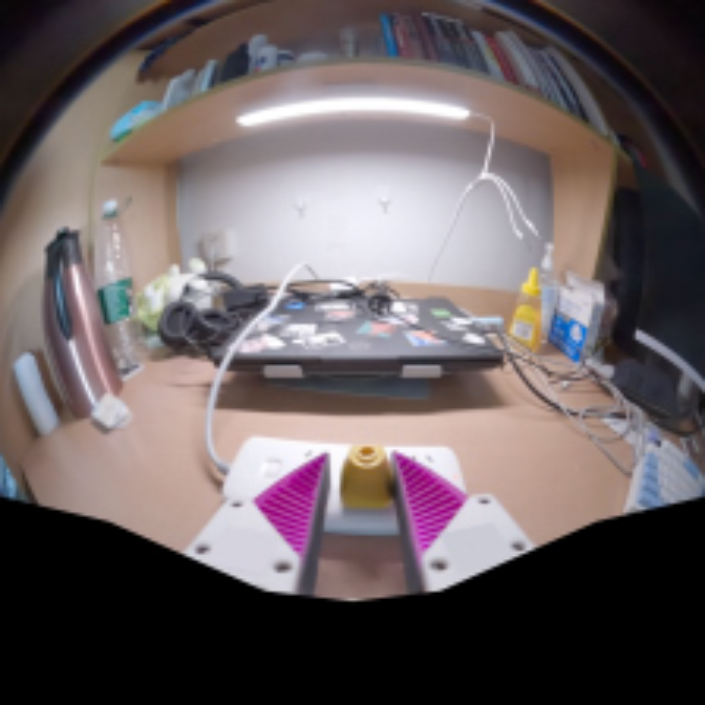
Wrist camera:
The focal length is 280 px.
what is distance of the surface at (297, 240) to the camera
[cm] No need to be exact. That's 69 cm.
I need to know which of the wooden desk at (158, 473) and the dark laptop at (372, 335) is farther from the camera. The dark laptop is deeper.
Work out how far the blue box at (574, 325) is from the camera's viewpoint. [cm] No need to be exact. Close to 40 cm.
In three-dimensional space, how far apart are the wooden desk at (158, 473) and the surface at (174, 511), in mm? It's about 54 mm.
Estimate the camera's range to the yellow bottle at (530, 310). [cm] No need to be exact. Its depth is about 40 cm.
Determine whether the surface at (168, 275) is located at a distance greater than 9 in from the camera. yes
